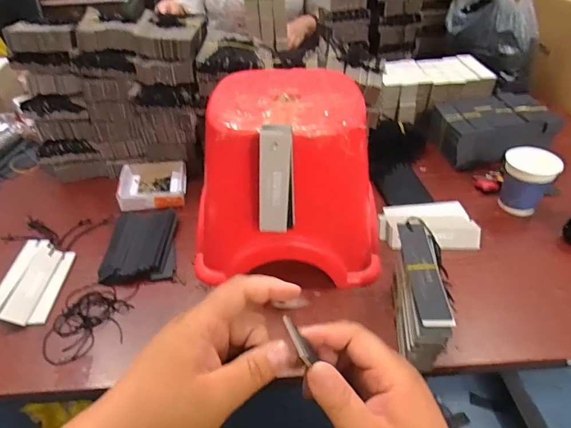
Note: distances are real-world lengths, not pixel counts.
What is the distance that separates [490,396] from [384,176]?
2.581 feet

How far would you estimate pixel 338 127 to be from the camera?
1.533 feet

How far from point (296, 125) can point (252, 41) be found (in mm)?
347

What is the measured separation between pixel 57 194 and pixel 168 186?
0.776ft

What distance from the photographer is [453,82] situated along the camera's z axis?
0.831 m

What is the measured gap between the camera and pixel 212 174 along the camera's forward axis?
20.15 inches

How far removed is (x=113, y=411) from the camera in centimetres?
22.5

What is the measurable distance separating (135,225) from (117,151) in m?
0.195

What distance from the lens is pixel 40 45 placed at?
2.090 feet

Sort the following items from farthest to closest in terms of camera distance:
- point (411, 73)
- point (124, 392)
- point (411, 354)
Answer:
point (411, 73) → point (411, 354) → point (124, 392)

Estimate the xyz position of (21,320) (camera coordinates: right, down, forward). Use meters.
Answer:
(-0.341, 0.137, 0.513)

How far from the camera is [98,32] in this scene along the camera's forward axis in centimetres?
64.6

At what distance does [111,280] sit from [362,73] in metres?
0.507

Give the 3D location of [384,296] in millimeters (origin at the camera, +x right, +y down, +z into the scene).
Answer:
(130, 109, 548)

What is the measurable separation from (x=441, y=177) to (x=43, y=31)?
0.710 m

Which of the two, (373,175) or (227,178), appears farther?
(373,175)

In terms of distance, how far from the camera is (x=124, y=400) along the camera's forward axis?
0.226m

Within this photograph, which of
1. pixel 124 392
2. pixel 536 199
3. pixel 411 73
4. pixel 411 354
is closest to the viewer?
pixel 124 392

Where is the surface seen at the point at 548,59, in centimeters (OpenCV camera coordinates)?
(62.2, -36.6, 99.2)

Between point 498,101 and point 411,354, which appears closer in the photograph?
point 411,354

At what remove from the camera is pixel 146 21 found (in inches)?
27.02

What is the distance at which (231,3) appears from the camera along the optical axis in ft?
4.336

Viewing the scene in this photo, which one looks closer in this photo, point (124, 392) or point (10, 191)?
point (124, 392)
